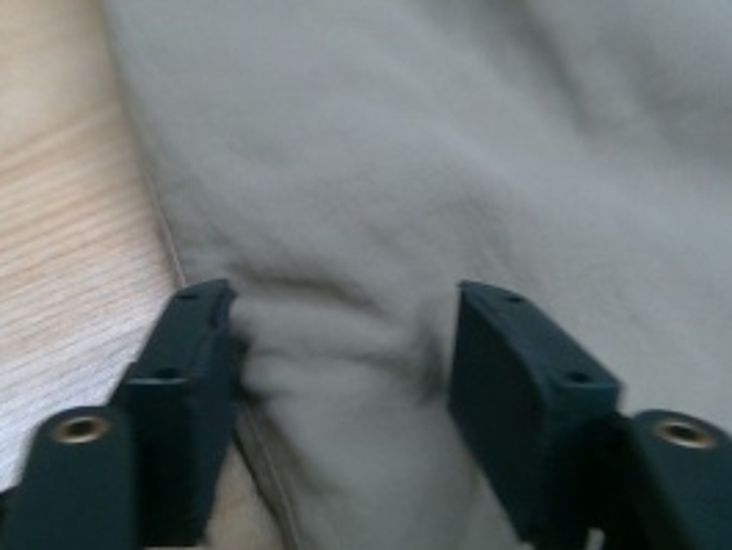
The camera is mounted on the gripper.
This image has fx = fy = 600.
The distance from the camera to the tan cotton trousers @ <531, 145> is 0.153 m.
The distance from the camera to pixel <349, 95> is 0.145 m.
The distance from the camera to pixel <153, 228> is 0.116 m.
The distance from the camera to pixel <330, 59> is 0.152 m.
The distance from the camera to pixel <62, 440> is 0.063 m.
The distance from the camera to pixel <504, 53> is 0.172 m.
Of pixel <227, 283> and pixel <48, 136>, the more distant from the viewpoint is pixel <48, 136>.
